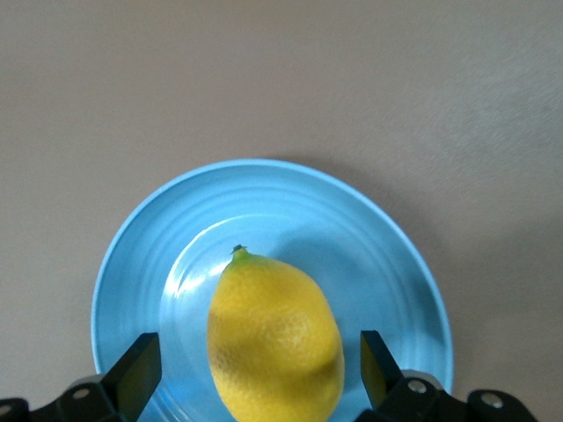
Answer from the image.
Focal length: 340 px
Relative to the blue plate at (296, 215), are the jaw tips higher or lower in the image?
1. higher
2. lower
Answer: 2. lower
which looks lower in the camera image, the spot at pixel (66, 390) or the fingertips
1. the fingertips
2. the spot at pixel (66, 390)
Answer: 2. the spot at pixel (66, 390)
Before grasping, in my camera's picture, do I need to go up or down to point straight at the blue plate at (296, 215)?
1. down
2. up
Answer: 2. up
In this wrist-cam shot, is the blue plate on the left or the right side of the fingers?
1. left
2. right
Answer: 2. right
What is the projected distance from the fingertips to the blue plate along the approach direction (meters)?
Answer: 0.018 m.
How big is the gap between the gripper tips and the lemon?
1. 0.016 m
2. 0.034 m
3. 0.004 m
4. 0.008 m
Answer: 2. 0.034 m
